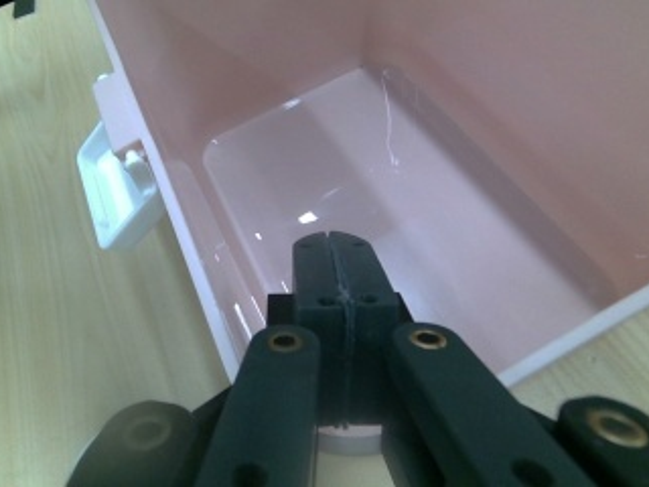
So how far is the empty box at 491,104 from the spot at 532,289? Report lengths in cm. 10.2 cm
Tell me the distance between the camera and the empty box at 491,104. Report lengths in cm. 24.6 cm
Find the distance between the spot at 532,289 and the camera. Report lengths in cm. 21.3 cm
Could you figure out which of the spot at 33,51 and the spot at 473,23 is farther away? The spot at 33,51
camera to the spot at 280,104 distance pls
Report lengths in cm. 28.5 cm
